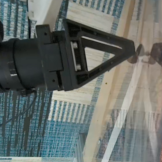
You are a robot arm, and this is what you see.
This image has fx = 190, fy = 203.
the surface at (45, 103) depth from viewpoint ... 23.5 inches
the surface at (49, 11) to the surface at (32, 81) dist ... 3.2 inches
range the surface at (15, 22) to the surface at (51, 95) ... 7.7 inches
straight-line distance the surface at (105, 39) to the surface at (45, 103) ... 15.9 inches
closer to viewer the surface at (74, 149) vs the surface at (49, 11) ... the surface at (49, 11)
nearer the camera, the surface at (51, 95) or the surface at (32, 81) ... the surface at (32, 81)
